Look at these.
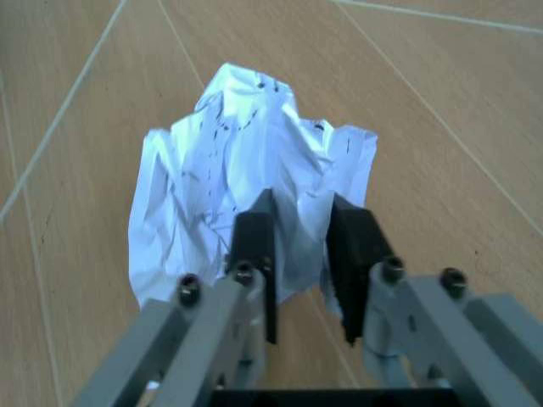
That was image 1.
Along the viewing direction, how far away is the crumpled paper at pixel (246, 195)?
approx. 12.7 cm

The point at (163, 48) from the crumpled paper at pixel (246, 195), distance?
approx. 18.6 cm

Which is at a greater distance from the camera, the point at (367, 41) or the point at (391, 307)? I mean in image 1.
the point at (367, 41)

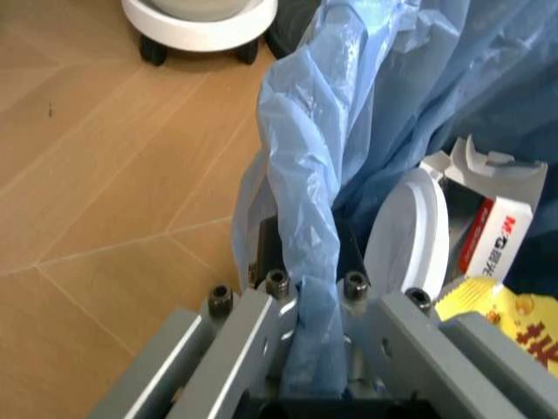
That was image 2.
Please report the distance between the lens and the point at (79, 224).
approx. 48.8 cm

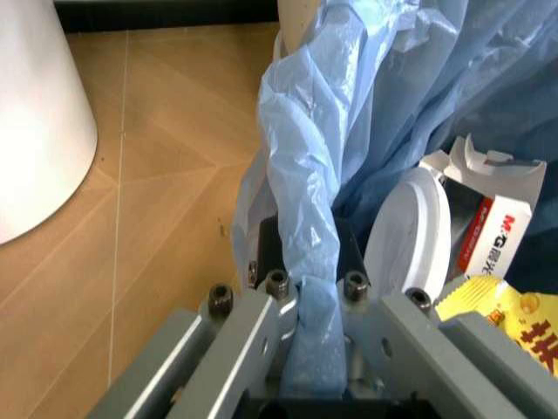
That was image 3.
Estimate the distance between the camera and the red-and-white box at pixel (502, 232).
approx. 15.8 cm

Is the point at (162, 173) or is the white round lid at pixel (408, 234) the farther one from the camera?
the point at (162, 173)

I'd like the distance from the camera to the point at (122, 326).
approx. 44.4 cm

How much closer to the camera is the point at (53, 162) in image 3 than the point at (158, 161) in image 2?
9.1 cm

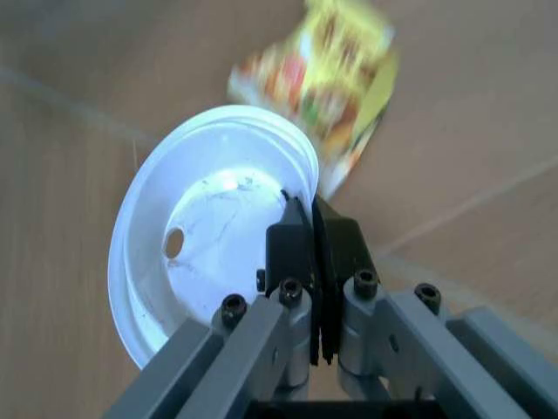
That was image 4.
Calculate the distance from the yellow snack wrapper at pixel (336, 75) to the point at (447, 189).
approx. 10.4 cm

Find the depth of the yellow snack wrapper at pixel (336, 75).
approx. 22.6 cm

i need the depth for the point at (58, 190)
approx. 23.3 cm

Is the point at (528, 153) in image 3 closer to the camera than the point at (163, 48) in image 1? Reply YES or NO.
YES

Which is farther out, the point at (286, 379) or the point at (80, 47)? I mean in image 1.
the point at (80, 47)

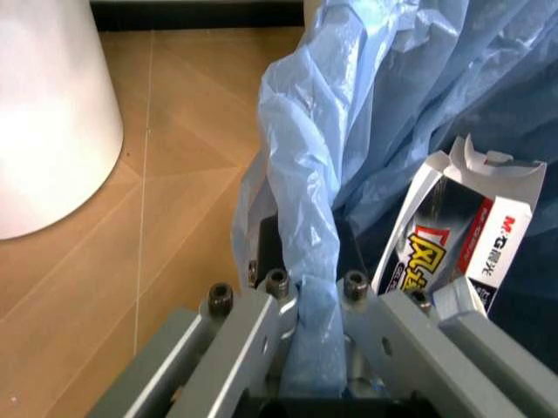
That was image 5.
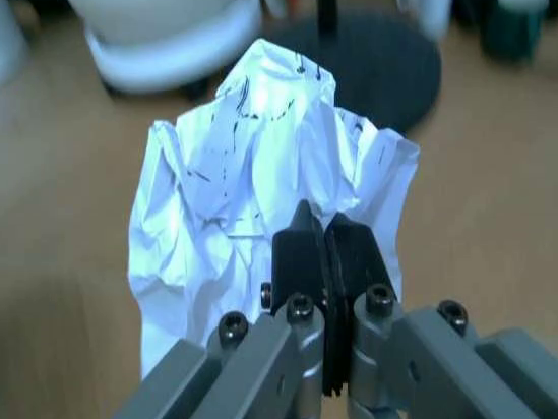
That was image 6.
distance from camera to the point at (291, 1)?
approx. 92.8 cm

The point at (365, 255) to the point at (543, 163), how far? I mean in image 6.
approx. 51.0 cm

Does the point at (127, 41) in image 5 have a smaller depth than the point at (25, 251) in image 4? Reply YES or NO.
NO

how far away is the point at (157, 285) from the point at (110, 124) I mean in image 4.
approx. 14.7 cm

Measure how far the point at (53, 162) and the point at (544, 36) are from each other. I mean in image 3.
approx. 61.4 cm

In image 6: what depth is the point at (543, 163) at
approx. 47.6 cm

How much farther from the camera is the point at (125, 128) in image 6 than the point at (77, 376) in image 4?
53.0 cm

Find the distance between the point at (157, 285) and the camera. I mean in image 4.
approx. 16.2 cm

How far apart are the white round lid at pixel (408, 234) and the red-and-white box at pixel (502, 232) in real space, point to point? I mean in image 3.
approx. 5.5 cm

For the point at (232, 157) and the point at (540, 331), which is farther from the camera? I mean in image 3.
the point at (232, 157)

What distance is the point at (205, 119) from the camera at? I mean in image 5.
approx. 67.6 cm

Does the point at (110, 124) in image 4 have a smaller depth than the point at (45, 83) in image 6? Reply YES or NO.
YES

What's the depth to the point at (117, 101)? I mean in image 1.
approx. 23.5 cm

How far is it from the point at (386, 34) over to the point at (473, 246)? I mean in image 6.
approx. 37.0 cm

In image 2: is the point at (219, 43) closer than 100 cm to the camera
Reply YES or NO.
YES

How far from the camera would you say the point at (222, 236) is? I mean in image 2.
approx. 50.7 cm

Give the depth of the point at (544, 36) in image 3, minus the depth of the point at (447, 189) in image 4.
-4.5 cm

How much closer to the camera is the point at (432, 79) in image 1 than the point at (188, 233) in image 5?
30.4 cm

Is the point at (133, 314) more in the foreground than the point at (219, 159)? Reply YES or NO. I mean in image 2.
YES

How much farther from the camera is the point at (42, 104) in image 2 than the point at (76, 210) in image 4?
37.5 cm

